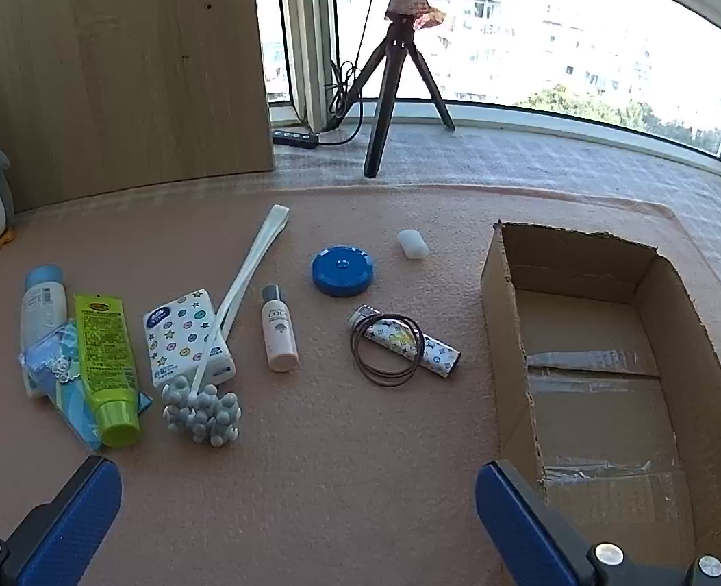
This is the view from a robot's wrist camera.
When the spot at pixel (x=495, y=29) and the spot at pixel (x=153, y=35) are compared by camera distance, the farther is the spot at pixel (x=495, y=29).
From the viewpoint of this photo, the spot at pixel (x=554, y=155) is 21.9 inches away.
As the crow flies, the spot at pixel (x=448, y=205) to the spot at pixel (x=495, y=29) is 13.6 inches.
